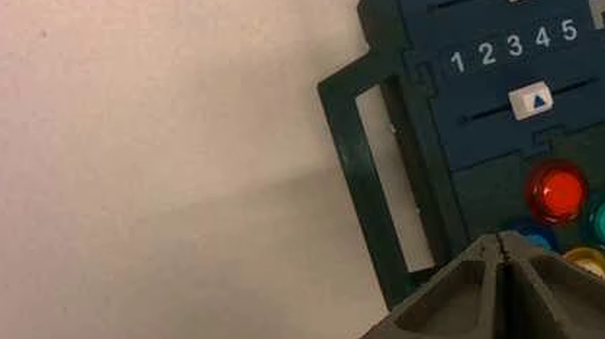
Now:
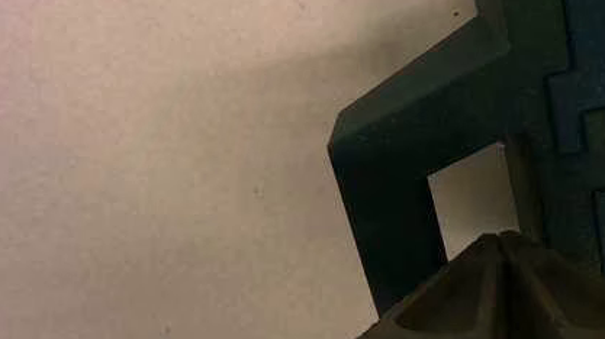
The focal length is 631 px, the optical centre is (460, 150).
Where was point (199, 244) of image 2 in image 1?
[229, 219]
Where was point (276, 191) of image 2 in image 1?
[276, 182]
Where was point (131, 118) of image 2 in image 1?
[196, 142]
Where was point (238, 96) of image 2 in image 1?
[257, 126]
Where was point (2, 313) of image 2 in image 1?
[98, 279]
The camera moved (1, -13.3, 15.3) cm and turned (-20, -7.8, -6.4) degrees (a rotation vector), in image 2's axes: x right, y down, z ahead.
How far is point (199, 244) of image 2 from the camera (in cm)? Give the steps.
In image 1: (229, 219)
Lens distortion: small
Without the rotation = (229, 219) rotated by (20, 7.8, 6.4) degrees = (324, -24)
Disparity in y = -24 - 244 = -268 px
Pixels from centre = -24 - 150 = -174 px
Depth = (focal length * move down - pixels from centre * move ahead) / disparity = (631 * (-13.3) - (-174) * 15.3) / (-268) = (-8392.3 - (-2662.2)) / (-268) = -5730.1 / (-268) = 21.4 cm
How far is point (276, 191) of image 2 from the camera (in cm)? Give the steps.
In image 1: (276, 182)
Lens distortion: small
Without the rotation = (276, 182) rotated by (20, 7.8, 6.4) degrees = (370, -58)
Disparity in y = -58 - 191 = -249 px
Pixels from centre = -58 - 150 = -208 px
Depth = (focal length * move down - pixels from centre * move ahead) / disparity = (631 * (-13.3) - (-208) * 15.3) / (-249) = (-8392.3 - (-3182.4)) / (-249) = -5209.9 / (-249) = 20.9 cm
